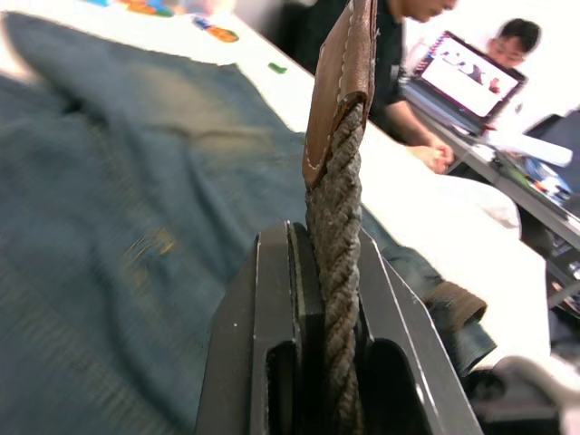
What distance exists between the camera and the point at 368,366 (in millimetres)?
59

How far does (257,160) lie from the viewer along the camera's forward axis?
1.161ft

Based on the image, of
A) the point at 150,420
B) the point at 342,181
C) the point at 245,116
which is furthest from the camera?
the point at 245,116

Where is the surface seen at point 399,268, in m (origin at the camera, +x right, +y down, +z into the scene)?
(0.102, 0.047, 0.326)

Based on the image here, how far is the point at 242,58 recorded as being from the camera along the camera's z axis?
1.984 feet

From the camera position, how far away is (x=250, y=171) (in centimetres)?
33.4

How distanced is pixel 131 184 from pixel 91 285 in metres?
0.083

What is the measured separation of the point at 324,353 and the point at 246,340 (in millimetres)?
13

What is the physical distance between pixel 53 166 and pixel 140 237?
71 mm

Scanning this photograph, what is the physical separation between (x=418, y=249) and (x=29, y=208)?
1.190ft

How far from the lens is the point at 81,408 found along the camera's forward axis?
0.493 feet

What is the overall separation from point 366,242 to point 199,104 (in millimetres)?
354

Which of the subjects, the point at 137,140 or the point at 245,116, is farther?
the point at 245,116

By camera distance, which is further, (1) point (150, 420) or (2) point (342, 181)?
(1) point (150, 420)

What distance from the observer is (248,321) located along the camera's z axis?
61mm

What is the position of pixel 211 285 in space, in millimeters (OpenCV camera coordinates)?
(-47, 42, 221)

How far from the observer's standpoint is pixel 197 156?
309 millimetres

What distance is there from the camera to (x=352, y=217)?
0.063m

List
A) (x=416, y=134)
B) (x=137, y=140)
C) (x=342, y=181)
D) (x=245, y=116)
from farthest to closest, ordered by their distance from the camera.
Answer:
(x=416, y=134), (x=245, y=116), (x=137, y=140), (x=342, y=181)

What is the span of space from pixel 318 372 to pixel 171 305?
0.510 ft

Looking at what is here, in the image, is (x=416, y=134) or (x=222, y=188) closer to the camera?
(x=222, y=188)

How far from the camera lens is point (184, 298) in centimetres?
20.6

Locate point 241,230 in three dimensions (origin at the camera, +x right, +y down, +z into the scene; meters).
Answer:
(-0.035, 0.010, 0.270)
